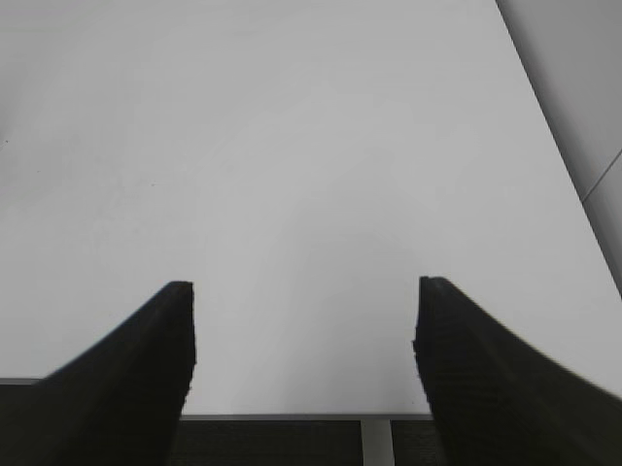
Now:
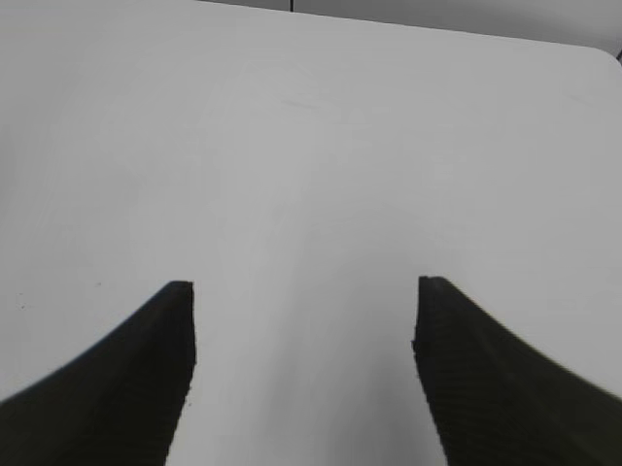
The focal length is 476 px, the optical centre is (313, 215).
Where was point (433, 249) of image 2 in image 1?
[347, 116]
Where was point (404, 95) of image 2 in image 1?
[320, 23]
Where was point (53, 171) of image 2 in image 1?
[57, 95]
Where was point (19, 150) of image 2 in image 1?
[28, 85]
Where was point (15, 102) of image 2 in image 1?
[19, 55]
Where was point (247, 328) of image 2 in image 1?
[217, 174]
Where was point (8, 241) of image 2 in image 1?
[30, 141]
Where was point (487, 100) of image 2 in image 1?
[383, 20]
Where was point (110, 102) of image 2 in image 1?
[93, 48]
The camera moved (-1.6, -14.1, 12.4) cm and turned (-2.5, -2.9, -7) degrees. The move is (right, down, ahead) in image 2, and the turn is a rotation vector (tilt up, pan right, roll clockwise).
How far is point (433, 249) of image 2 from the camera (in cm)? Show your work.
Same point in image 1: (347, 116)
Lens distortion: small
Corrected for the turn = (347, 116) rotated by (2.5, 2.9, 7) degrees = (385, 100)
Shift in y = 100 - 249 = -149 px
Pixels from centre = 100 - 215 = -115 px
Depth = (focal length × move down - pixels from centre × move ahead) / shift = (476 × (-14.1) - (-115) × 12.4) / (-149) = (-6711.6 - (-1426)) / (-149) = -5285.6 / (-149) = 35.5 cm
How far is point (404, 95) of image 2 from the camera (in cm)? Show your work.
Same point in image 1: (320, 23)
Lens distortion: small
Corrected for the turn = (320, 23) rotated by (2.5, 2.9, 7) degrees = (370, 2)
Shift in y = 2 - 95 = -93 px
Pixels from centre = 2 - 215 = -213 px
Depth = (focal length × move down - pixels from centre × move ahead) / shift = (476 × (-14.1) - (-213) × 12.4) / (-93) = (-6711.6 - (-2641.2)) / (-93) = -4070.4 / (-93) = 43.8 cm
